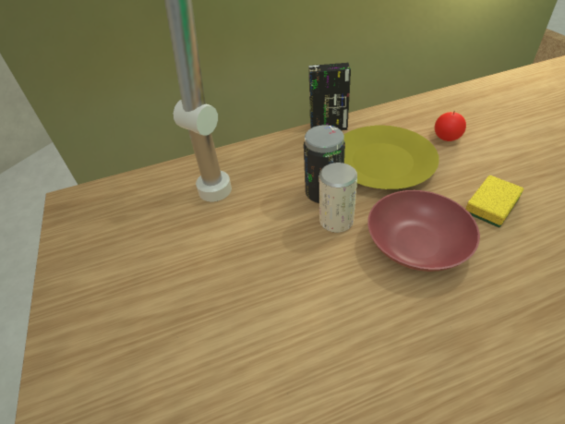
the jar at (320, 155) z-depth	69.7 centimeters.
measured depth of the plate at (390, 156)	87.6 centimeters.
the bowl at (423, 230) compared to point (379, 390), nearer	Point (379, 390).
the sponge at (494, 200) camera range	72.1 centimeters.
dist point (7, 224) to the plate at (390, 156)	209.0 centimeters.
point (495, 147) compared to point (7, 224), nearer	Point (495, 147).
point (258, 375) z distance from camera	55.2 centimeters.
